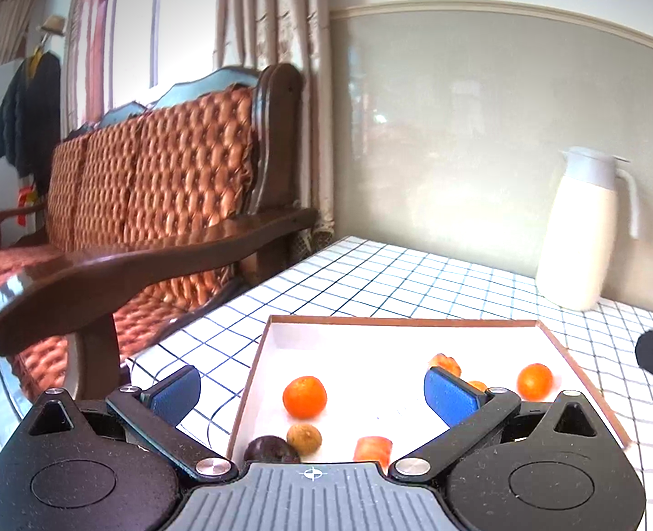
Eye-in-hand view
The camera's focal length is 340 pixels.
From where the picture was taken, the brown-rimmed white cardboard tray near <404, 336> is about 37 centimetres away.
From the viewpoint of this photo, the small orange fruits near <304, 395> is 28 centimetres away.
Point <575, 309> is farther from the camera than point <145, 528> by 44 centimetres.
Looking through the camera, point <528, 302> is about 51 centimetres away.
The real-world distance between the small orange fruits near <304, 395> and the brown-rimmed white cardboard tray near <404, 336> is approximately 14 centimetres.
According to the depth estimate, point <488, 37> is 52 centimetres from the camera.
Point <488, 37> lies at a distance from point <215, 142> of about 64 centimetres.
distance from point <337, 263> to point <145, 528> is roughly 61 centimetres
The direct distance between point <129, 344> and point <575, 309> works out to 83 centimetres.
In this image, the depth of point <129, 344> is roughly 57 centimetres.
